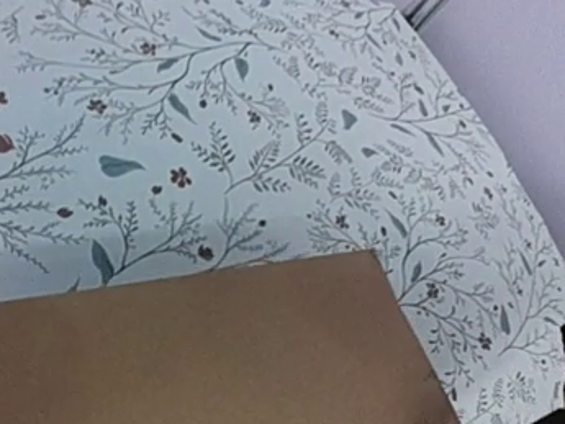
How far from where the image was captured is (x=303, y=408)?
257 mm

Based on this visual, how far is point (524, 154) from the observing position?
2.452ft

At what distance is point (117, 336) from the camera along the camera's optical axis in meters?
0.233

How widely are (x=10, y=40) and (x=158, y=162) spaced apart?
0.152 metres

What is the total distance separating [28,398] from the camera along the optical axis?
7.65 inches

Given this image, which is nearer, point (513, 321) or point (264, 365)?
point (264, 365)

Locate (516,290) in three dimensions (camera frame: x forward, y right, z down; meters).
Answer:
(0.565, 0.254, 0.078)

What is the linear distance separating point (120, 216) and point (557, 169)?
2.007 feet

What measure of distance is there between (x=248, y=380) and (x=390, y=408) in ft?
0.278

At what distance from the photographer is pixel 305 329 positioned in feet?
0.941

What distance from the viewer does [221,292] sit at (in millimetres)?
278

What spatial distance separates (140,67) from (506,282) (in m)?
0.419

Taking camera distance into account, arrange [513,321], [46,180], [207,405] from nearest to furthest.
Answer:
1. [207,405]
2. [46,180]
3. [513,321]

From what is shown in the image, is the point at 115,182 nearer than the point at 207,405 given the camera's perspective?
No

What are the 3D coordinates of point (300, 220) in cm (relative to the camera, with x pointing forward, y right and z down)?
(43.5, 1.4, 0.6)

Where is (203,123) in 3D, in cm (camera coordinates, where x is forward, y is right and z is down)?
(43.3, -6.1, -7.0)

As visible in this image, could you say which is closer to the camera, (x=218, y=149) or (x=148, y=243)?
(x=148, y=243)

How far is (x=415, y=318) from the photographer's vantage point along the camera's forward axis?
0.452 metres

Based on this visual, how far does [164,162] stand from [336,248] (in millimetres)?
150

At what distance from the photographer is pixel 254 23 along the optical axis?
1.813 feet

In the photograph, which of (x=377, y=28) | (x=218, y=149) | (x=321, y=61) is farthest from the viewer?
(x=377, y=28)

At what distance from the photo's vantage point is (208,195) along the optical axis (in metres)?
0.397

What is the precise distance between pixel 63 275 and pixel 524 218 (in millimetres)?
559
